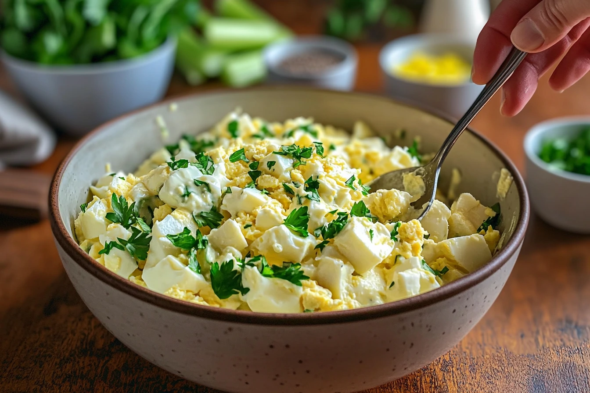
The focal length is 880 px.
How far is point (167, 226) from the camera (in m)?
0.485
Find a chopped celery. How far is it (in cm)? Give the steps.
Location: (241, 33)
Opposite edges: (203, 33), (285, 33)
Span in the image = 285 - 203 = 82 px
Physical span ≈ 7.9 cm
Depth = focal length · physical span / span in the image = 880 · 7.9 / 82 = 84.8 cm
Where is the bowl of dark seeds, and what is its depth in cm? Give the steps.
Location: (312, 62)
Opposite edges: (264, 59), (355, 65)
Span in the image = √((355 - 264)² + (65 - 59)²) = 91 px
Physical span ≈ 8.2 cm
Depth = focal length · physical span / span in the image = 880 · 8.2 / 91 = 79.3 cm
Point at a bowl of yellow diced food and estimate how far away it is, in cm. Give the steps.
Location: (431, 72)
Opposite edges: (380, 54), (481, 88)
Span in the image = √((481 - 380)² + (88 - 54)²) = 107 px
Physical span ≈ 9.2 cm
Depth = focal length · physical span / span in the image = 880 · 9.2 / 107 = 75.7 cm
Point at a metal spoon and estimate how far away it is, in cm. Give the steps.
Location: (450, 141)
Opposite edges: (401, 190), (524, 52)
Span in the image = √((524 - 401)² + (190 - 52)²) = 185 px
Physical span ≈ 11.0 cm
Depth = focal length · physical span / span in the image = 880 · 11.0 / 185 = 52.3 cm
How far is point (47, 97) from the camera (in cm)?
69.8
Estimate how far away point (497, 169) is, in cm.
52.8
